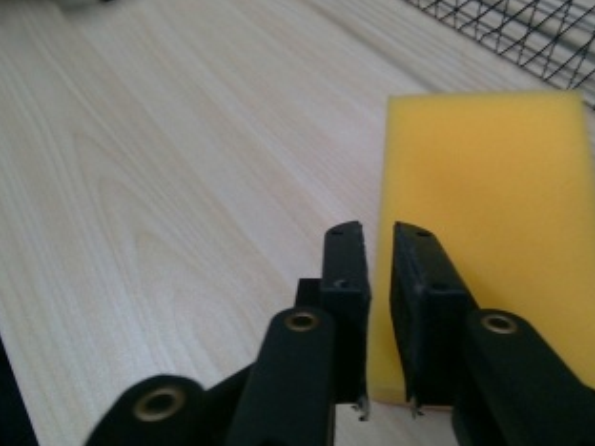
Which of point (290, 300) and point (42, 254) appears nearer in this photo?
point (290, 300)

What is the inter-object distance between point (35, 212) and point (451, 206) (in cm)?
19.9

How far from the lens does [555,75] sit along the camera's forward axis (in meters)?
0.18

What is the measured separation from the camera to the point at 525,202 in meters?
0.13

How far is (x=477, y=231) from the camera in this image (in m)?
0.13

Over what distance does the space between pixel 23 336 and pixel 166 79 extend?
0.482 ft

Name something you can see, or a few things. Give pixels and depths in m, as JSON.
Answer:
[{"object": "sponge", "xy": [504, 216], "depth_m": 0.126}]

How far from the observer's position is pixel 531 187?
128 millimetres

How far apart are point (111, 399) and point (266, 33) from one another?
7.82 inches

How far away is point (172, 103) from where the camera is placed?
0.755ft

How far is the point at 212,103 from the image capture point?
0.22 m

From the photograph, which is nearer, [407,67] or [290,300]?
[290,300]

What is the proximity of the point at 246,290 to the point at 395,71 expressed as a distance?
0.421 feet

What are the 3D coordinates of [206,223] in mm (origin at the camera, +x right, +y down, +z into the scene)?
(-40, 0, 188)

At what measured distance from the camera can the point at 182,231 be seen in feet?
0.62

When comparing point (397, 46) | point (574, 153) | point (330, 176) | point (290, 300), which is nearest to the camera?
point (574, 153)

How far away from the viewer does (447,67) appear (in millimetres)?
196

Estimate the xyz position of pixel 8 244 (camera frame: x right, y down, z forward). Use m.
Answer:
(-0.138, 0.011, 0.211)
